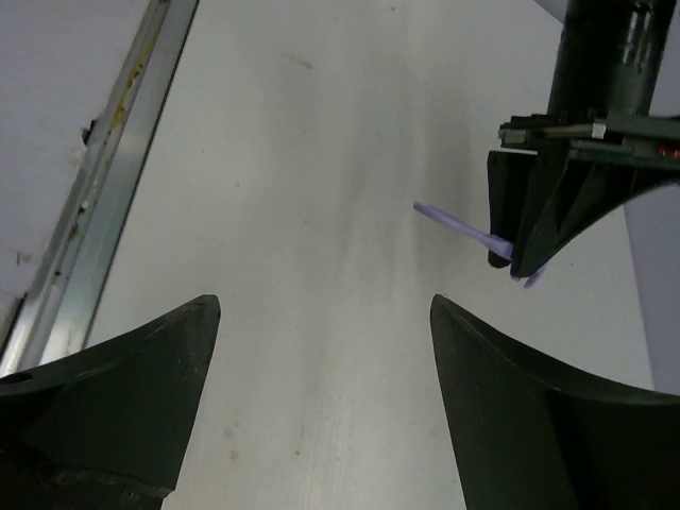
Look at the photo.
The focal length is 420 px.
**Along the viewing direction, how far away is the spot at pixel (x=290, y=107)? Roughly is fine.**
Roughly 15 inches from the viewpoint.

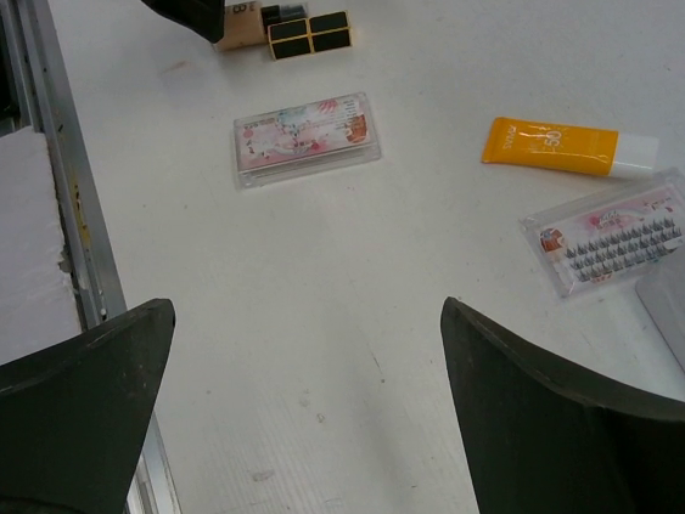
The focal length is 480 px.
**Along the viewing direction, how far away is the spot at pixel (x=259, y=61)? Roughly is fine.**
Roughly 18 inches from the viewpoint.

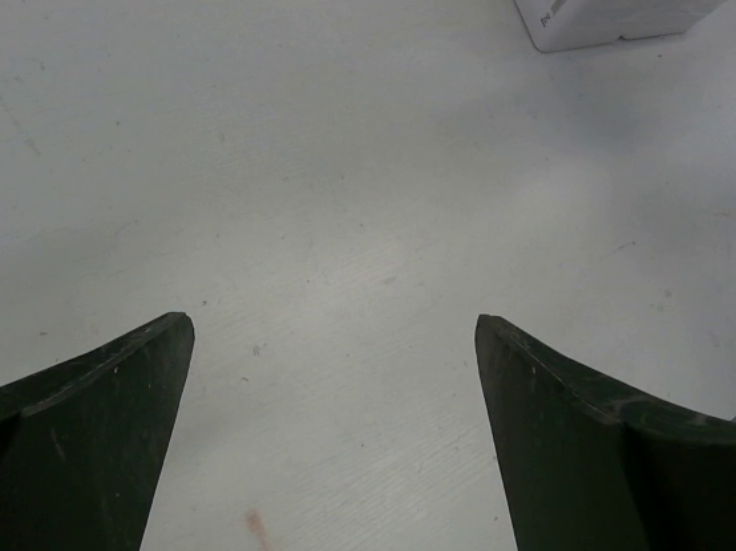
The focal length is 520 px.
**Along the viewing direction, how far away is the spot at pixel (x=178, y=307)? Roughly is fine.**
Roughly 13 inches from the viewpoint.

